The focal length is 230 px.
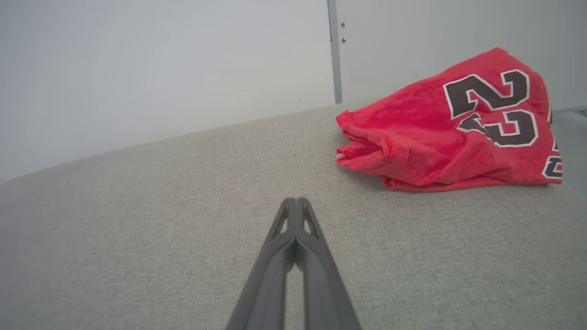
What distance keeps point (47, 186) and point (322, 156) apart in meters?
0.498

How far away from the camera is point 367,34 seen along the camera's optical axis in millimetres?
662

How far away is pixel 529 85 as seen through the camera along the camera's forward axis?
22.6cm

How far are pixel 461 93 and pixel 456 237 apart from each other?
166mm

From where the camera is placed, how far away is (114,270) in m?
0.219

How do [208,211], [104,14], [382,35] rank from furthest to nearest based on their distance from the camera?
1. [382,35]
2. [104,14]
3. [208,211]

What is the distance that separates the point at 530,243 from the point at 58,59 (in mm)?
945

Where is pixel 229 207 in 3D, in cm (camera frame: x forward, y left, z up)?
(25.6, 7.0, -4.8)

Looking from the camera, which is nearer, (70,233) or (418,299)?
(418,299)

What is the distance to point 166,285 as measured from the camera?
199mm

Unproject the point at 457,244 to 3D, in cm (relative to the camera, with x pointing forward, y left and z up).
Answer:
(18.6, -13.9, -6.7)

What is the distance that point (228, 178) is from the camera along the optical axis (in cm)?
29.8

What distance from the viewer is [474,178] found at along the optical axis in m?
0.229

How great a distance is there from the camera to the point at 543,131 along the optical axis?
0.724 feet

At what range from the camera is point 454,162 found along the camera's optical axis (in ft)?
0.719

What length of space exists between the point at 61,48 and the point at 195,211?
25.54 inches

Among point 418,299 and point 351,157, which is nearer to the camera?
point 418,299

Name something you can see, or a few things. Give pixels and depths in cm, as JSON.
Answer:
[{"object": "garment", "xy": [440, 133], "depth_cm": 25.7}]
